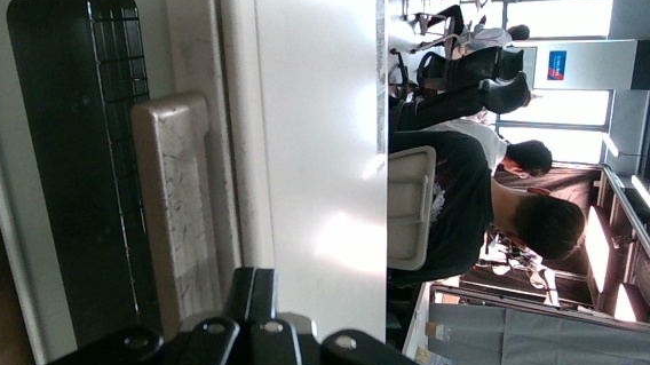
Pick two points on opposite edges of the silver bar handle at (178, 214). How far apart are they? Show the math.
Actual span ≈ 2.6 cm
Edges: (145, 219), (212, 211)
Span in pixels = √((212 - 145)² + (219 - 211)²) = 67 px
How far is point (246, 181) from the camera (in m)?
0.167
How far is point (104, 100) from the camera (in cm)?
19.6
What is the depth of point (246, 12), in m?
0.154
